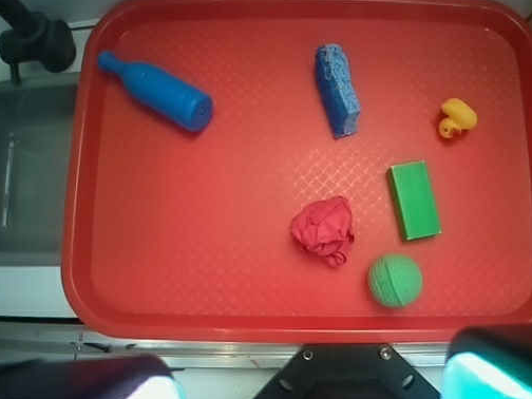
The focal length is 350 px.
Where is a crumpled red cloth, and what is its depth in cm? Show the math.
Pixel: (322, 230)
Edge pixels: (311, 253), (343, 197)
Size in pixels = √((343 − 311)² + (253 − 197)²) = 64 px
Real size ≈ 4.7 cm
Depth = focal length × real size ÷ size in pixels = 350 × 4.7 ÷ 64 = 25.7 cm
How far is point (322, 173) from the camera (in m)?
0.287
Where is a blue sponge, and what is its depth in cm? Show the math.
Pixel: (338, 90)
Edge pixels: (324, 44), (349, 134)
Size in pixels = √((349 − 324)² + (134 − 44)²) = 93 px
Real size ≈ 7.4 cm
Depth = focal length × real size ÷ size in pixels = 350 × 7.4 ÷ 93 = 27.8 cm
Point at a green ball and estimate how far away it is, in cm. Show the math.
Pixel: (394, 280)
Edge pixels: (368, 281), (422, 281)
Size in pixels = 422 − 368 = 54 px
Real size ≈ 3.8 cm
Depth = focal length × real size ÷ size in pixels = 350 × 3.8 ÷ 54 = 24.6 cm
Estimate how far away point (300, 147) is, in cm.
28.8
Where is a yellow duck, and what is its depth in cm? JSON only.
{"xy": [457, 116], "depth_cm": 27.3}
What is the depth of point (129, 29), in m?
0.294
